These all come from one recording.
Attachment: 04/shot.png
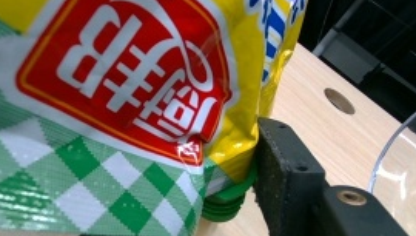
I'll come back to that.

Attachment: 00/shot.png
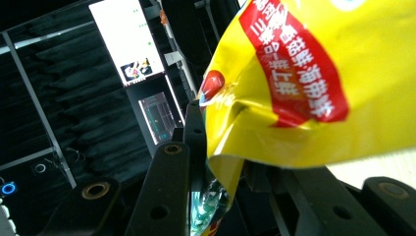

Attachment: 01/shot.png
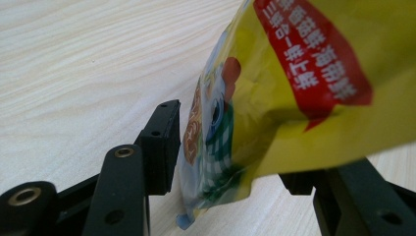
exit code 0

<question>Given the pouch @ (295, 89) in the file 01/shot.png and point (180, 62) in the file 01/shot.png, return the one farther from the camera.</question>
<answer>point (180, 62) in the file 01/shot.png</answer>
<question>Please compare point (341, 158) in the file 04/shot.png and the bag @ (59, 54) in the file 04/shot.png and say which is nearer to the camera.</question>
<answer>the bag @ (59, 54) in the file 04/shot.png</answer>
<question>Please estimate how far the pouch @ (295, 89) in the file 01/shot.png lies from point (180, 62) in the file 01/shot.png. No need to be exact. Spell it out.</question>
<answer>seventeen centimetres</answer>
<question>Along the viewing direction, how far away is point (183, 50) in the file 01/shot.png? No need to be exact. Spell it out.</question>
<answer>twenty-two centimetres</answer>
